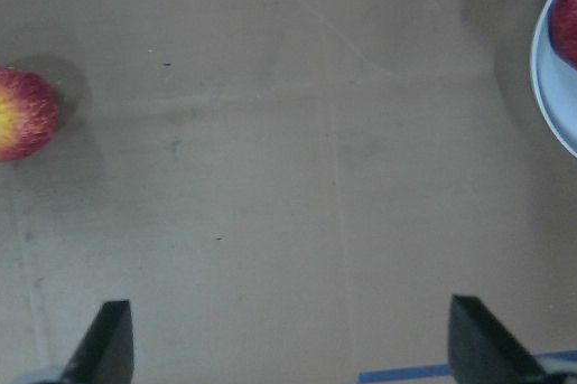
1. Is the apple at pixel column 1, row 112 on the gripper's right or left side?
left
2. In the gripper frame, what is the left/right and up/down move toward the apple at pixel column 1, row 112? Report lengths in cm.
left 17.4, up 4.8
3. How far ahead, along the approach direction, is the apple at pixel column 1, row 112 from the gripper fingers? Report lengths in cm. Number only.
18.1
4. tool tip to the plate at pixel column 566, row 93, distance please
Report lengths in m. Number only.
0.331
